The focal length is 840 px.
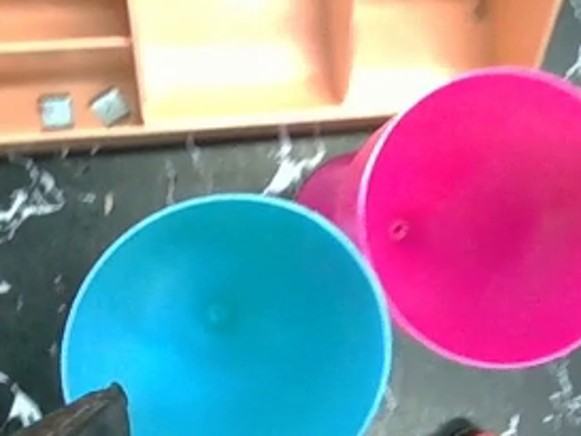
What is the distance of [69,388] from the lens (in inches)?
8.63

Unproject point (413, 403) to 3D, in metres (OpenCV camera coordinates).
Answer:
(0.059, 0.088, 0.390)

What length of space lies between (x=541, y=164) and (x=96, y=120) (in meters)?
0.19

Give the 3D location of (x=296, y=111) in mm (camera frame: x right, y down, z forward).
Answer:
(3, -42, 345)

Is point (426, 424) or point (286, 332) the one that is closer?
point (286, 332)

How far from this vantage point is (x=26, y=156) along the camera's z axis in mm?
369

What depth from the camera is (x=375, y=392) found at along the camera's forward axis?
0.22m

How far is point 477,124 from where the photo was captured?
0.26 m

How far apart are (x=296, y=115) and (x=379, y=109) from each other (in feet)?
0.12

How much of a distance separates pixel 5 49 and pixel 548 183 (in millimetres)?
196

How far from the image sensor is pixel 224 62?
14.07 inches

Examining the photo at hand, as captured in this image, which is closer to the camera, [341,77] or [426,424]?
[341,77]

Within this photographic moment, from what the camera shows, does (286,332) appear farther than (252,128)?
No

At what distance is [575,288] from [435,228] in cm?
8.5

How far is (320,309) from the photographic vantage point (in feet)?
0.79

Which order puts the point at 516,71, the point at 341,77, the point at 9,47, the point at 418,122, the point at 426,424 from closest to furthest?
the point at 516,71 < the point at 418,122 < the point at 9,47 < the point at 341,77 < the point at 426,424

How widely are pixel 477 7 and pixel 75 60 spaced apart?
0.18 metres

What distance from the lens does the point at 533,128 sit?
0.25m

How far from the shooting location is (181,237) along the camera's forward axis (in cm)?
23.1

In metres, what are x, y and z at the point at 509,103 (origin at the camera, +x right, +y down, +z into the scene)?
(0.064, -0.033, 0.244)

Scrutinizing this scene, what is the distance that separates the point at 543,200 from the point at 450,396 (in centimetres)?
14.9

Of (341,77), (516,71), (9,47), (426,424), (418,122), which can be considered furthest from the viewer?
(426,424)

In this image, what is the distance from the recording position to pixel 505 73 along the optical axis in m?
0.23
